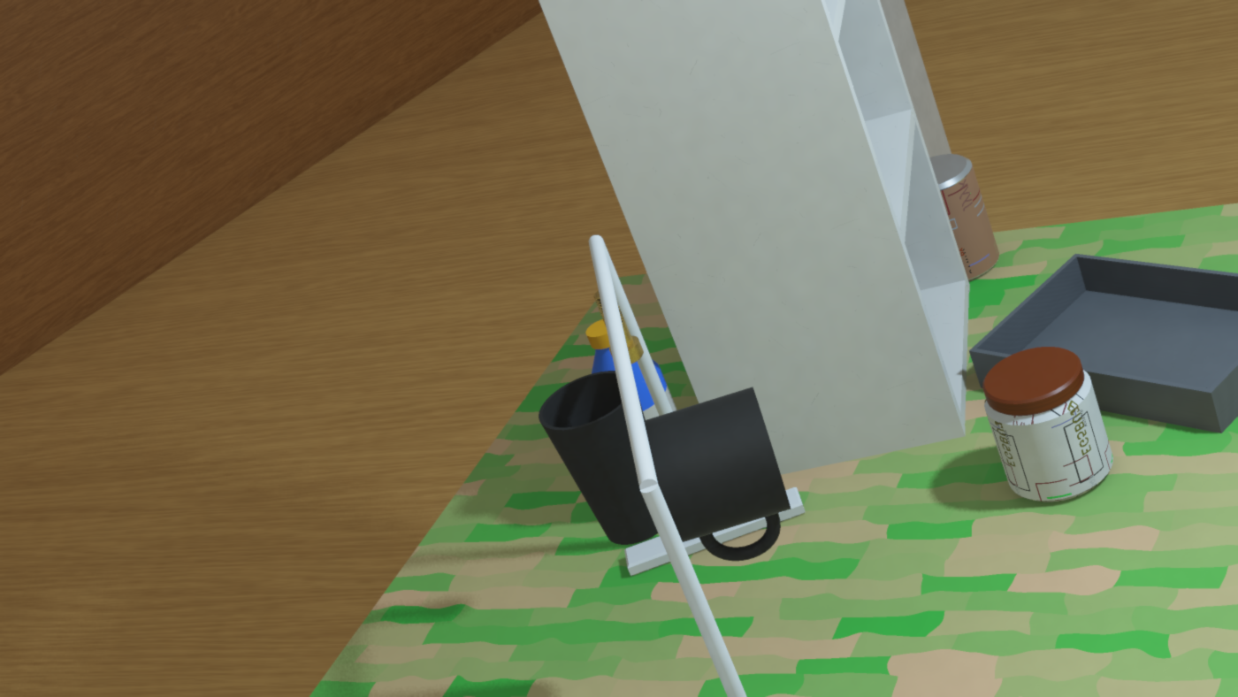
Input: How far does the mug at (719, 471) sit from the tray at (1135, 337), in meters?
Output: Approximately 0.60 meters.
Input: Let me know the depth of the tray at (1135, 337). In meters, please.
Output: Approximately 1.81 meters.
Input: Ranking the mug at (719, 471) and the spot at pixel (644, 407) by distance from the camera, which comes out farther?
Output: The spot at pixel (644, 407).
